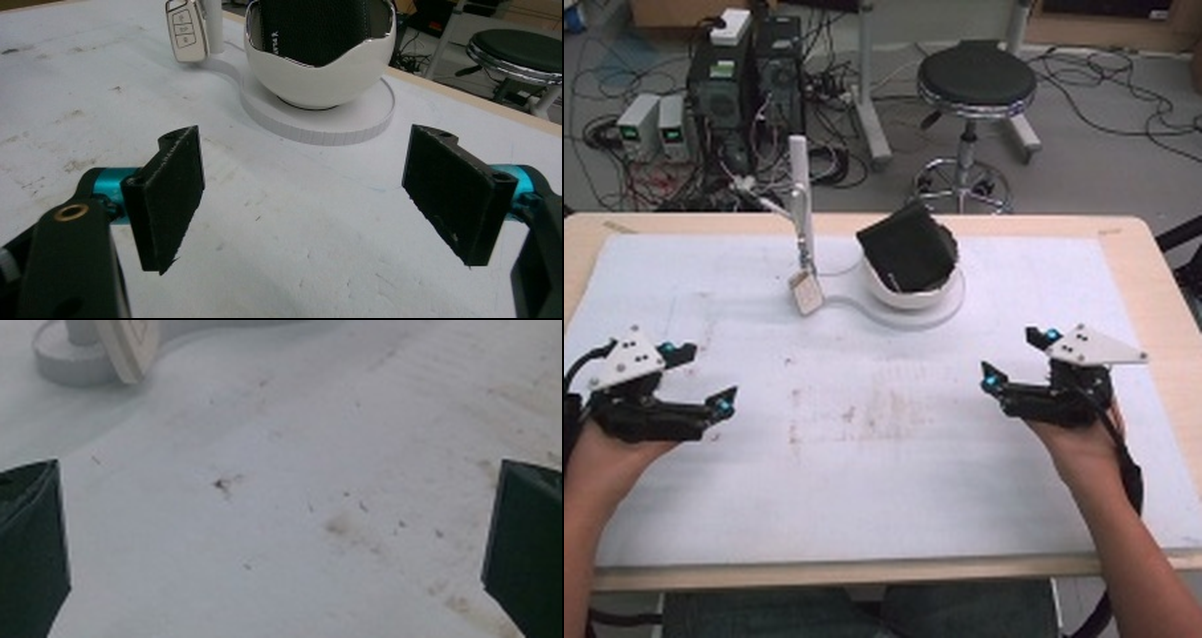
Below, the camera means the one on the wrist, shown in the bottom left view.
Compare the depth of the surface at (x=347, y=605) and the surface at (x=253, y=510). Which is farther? surface at (x=253, y=510)
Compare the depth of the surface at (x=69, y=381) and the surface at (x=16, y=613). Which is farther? surface at (x=69, y=381)
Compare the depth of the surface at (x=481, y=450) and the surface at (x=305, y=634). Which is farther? surface at (x=481, y=450)
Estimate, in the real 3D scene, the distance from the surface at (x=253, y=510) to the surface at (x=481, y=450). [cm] 10.9
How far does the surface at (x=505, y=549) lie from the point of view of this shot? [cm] 10.7
